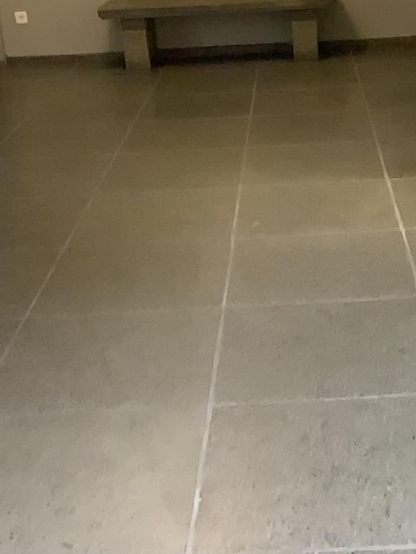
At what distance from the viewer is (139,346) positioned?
340cm

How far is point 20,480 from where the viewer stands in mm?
2749

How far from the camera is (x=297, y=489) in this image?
2.59 m

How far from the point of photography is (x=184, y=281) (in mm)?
3865

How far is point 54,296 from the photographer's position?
3834 mm

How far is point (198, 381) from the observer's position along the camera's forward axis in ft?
10.4

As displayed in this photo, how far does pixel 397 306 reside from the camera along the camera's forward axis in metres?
3.53

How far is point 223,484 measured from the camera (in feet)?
8.67
